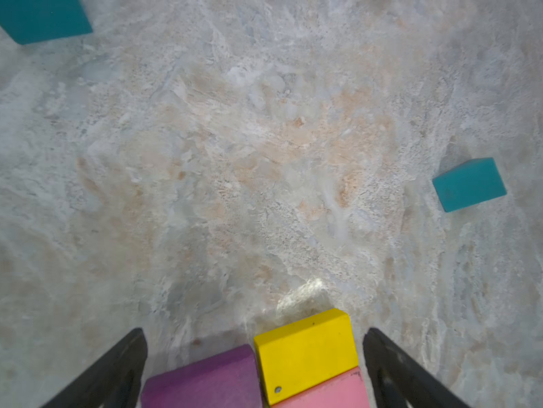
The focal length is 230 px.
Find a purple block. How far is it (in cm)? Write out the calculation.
Position in the image: (219, 381)
Opposite edges: (155, 376), (258, 376)
Size in pixels = 258 - 155 = 103 px
Real size ~ 5.5 cm
Depth = focal length * real size / size in pixels = 230 * 5.5 / 103 = 12.3 cm
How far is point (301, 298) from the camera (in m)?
0.15
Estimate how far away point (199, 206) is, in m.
0.14
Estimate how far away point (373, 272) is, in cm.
17.0
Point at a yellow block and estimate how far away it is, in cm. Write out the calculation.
Position in the image: (307, 352)
Opposite edges: (261, 371), (353, 339)
Size in pixels = sqrt((353 - 261)**2 + (371 - 339)**2) = 97 px
Real size ~ 6.0 cm
Depth = focal length * real size / size in pixels = 230 * 6.0 / 97 = 14.2 cm
